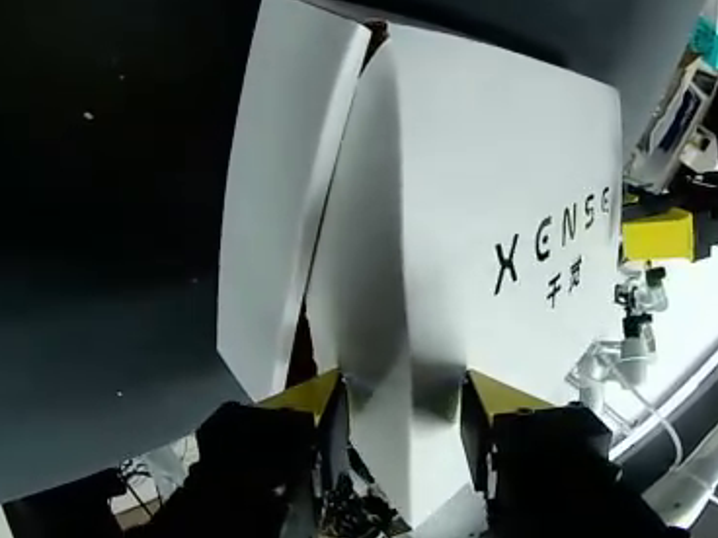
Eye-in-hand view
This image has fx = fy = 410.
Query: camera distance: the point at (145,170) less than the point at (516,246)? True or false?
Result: True
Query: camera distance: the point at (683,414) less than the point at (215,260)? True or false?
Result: False
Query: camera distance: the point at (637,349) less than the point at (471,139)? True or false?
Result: False
